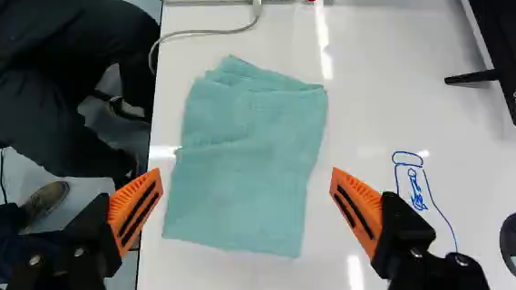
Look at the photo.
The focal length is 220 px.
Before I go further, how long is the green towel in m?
close to 0.240 metres
